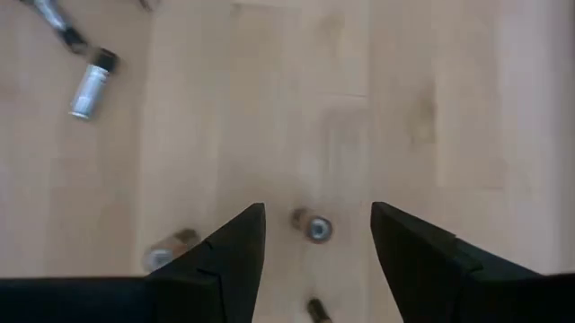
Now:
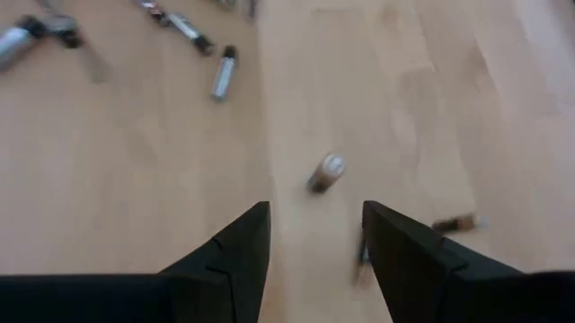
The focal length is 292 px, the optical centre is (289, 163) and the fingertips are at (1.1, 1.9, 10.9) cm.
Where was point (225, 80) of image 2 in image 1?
[88, 97]
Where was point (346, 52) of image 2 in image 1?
[263, 68]
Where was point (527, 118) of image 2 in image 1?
[462, 189]
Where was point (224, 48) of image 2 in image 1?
[98, 50]
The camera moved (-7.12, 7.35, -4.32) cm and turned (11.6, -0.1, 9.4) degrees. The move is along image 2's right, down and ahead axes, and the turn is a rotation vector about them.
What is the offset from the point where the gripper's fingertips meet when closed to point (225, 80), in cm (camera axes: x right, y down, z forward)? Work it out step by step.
Same point in image 1: (88, 97)
Lens distortion: small
Corrected for the turn = (88, 97) rotated by (-11.6, 0.1, -9.4) degrees = (88, 190)
Disparity in x = 88 - 225 = -137 px
Pixels from centre = 88 - 289 = -201 px
Depth = (focal length * move right - pixels from centre * move ahead) / disparity = (292 * (-7.12) - (-201) * (-4.32)) / (-137) = (-2079.04 - 868.32) / (-137) = -2947.36 / (-137) = 21.5 cm
Right of the camera = (x - centre x) * depth / focal length = (225 - 289) * 21.5 / 292 = -4.7 cm
Down from the camera = (y - centre y) * depth / focal length = (80 - 163) * 21.5 / 292 = -6.1 cm
From the fingertips = (right, down, depth) - fingertips = (-4.7, -6.1, 21.5) - (1.1, 1.9, 10.9) = (-5.8, -8.0, 10.6) cm
If I closed now, would that point be between the fingertips? no
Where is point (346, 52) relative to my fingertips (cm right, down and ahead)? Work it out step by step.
Same point in image 1: (263, 68)
Lens distortion: small
Corrected for the turn = (263, 68) rotated by (-11.6, 0.1, -9.4) degrees = (255, 135)
Disparity in x = 255 - 346 = -91 px
Pixels from centre = 255 - 289 = -34 px
Depth = (focal length * move right - pixels from centre * move ahead) / disparity = (292 * (-7.12) - (-34) * (-4.32)) / (-91) = (-2079.04 - 146.88) / (-91) = -2225.92 / (-91) = 24.5 cm
Right of the camera = (x - centre x) * depth / focal length = (346 - 289) * 24.5 / 292 = 4.8 cm
Down from the camera = (y - centre y) * depth / focal length = (52 - 163) * 24.5 / 292 = -9.3 cm
From the fingertips = (right, down, depth) - fingertips = (4.8, -9.3, 24.5) - (1.1, 1.9, 10.9) = (3.7, -11.2, 13.6) cm
If I closed now, would that point be between the fingertips? no
